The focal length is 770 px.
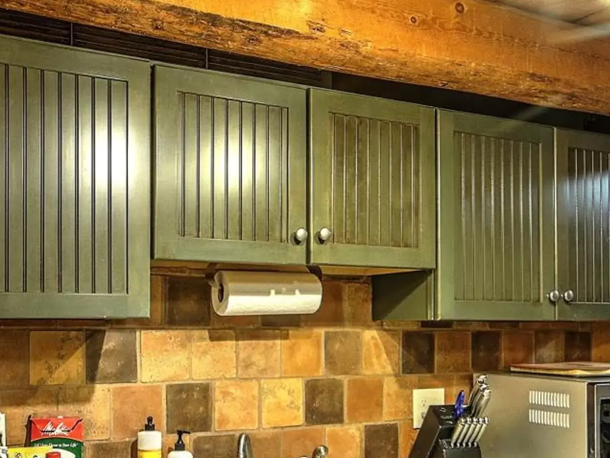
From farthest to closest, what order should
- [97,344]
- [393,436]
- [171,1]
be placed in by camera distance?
1. [393,436]
2. [97,344]
3. [171,1]

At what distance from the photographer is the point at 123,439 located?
6.94 ft

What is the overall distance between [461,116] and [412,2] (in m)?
0.46

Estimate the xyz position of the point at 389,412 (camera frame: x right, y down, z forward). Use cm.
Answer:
(29, 63, 264)

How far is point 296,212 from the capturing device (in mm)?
2124

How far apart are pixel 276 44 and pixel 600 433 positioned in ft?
4.81

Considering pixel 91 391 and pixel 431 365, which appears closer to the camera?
pixel 91 391

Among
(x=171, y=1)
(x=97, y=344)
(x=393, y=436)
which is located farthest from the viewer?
(x=393, y=436)

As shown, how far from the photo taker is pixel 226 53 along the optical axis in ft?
7.39

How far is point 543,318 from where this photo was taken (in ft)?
8.55

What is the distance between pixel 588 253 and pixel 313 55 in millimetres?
1273

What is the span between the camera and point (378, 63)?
214 cm

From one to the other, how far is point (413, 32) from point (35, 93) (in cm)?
100

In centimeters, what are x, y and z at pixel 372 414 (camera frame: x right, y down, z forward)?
(22, 63, 259)

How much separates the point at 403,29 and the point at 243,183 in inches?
23.0

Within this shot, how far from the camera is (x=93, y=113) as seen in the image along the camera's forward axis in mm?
1837

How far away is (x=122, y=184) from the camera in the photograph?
1864mm

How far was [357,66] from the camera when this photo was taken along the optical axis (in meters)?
2.15

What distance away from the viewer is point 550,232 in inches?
104

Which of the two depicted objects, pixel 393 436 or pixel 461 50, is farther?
pixel 393 436

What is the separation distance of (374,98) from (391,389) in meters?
1.00

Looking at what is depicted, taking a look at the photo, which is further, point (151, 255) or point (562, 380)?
point (562, 380)

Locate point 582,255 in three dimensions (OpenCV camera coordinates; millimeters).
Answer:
(929, 100, 2725)
